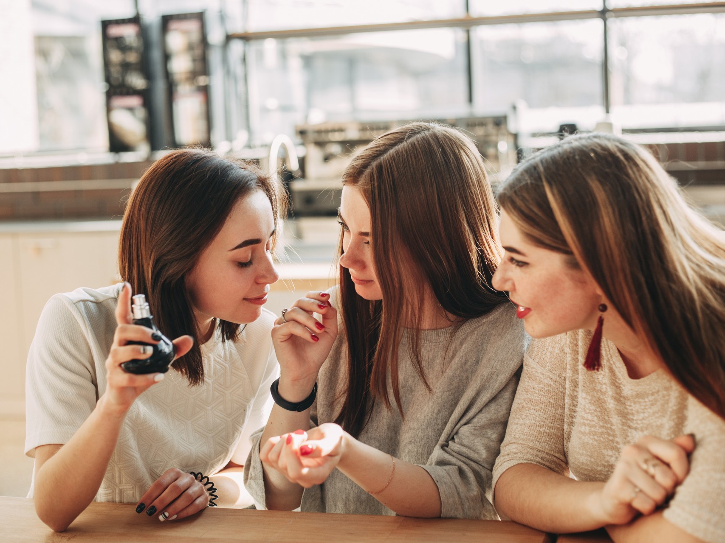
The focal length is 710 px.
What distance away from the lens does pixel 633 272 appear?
0.87 metres

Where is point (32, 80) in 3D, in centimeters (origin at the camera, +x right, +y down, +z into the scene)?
(-214, -124, 461)

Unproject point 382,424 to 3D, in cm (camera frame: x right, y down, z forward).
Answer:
(4, 28, 129)

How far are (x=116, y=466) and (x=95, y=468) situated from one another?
26 cm

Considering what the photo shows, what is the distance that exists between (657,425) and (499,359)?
0.29 metres

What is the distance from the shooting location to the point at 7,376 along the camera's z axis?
3.89 metres

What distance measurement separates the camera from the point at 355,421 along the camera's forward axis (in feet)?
4.25

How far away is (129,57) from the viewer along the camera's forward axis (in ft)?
14.0

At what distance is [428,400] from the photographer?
1.26 m

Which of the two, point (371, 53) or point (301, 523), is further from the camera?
point (371, 53)

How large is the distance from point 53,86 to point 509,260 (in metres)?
4.38

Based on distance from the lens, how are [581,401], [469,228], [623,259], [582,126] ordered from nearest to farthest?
[623,259]
[581,401]
[469,228]
[582,126]

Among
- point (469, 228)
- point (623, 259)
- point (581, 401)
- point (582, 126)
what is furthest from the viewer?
point (582, 126)

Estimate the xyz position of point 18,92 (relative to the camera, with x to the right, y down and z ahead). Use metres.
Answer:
(-2.24, -1.17, 4.63)

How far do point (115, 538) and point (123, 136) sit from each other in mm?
3736

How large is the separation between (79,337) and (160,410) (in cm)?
21

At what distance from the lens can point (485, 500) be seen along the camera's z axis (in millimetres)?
1118

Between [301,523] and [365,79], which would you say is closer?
[301,523]

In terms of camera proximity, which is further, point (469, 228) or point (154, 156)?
point (154, 156)

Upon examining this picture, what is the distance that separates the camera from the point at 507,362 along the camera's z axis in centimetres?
119

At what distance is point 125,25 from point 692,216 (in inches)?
158

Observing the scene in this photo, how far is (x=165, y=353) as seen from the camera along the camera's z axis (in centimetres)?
89

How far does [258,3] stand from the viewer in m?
4.24
